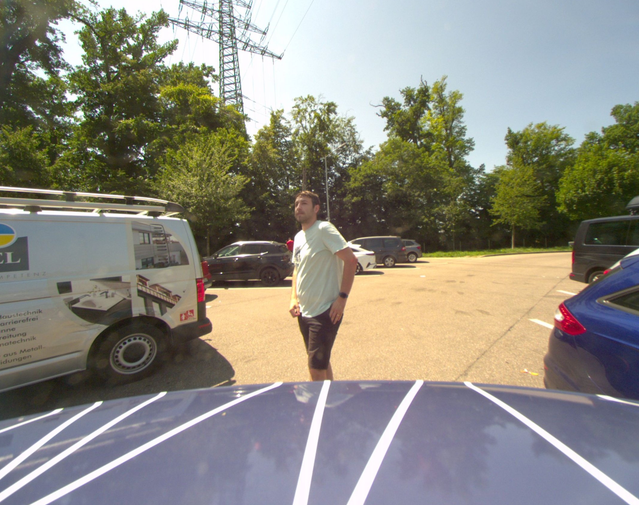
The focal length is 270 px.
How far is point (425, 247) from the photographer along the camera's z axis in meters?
31.8

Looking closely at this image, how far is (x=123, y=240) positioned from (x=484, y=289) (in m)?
9.08

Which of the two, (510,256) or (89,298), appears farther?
(510,256)

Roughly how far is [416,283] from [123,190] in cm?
2151

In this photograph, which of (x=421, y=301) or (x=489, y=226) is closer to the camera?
(x=421, y=301)

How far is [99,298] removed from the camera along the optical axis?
293 cm

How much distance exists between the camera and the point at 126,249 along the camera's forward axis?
3.18 metres

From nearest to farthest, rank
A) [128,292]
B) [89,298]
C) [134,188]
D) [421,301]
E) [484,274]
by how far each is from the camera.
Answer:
[89,298] → [128,292] → [421,301] → [484,274] → [134,188]

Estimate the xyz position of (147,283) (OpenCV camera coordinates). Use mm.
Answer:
(-1982, 353, 3236)

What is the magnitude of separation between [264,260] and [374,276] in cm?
503

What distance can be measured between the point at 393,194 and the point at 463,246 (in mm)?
14597

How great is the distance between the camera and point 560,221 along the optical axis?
116 ft

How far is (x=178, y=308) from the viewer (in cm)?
345

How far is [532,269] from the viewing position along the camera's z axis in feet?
42.7

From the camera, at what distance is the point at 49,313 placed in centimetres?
270

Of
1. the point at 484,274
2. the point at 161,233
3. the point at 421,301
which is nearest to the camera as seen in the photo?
the point at 161,233

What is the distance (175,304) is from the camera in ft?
11.2

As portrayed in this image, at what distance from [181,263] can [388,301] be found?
5.38m

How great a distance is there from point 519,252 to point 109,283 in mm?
26700

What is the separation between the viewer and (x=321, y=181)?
30799 millimetres

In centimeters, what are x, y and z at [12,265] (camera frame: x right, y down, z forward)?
(-275, 11, 255)

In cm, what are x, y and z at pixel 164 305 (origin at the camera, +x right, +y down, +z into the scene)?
(-182, 62, 331)

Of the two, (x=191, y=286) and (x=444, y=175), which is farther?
(x=444, y=175)
